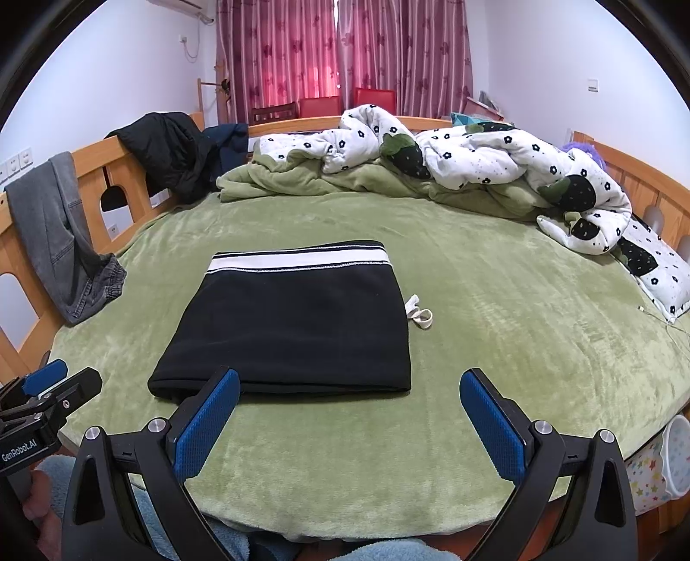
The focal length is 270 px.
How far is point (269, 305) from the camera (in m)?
0.358
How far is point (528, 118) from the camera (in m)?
1.311
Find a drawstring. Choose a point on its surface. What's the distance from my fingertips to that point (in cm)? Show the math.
Where the fingertips would meet: pixel (352, 367), depth: about 12.9 cm
Drawstring: pixel (421, 317), depth: about 38.8 cm
Ahead = object depth - fingertip depth = 38.8 - 12.9 = 25.9 cm
Right of the fingertips: about 10.5 cm
Down from the fingertips: about -0.1 cm
Distance = sqrt(ahead^2 + right^2 + down^2) = sqrt(25.9^2 + 10.5^2 + (-0.1)^2) = 27.9 cm
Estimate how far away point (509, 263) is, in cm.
50.7
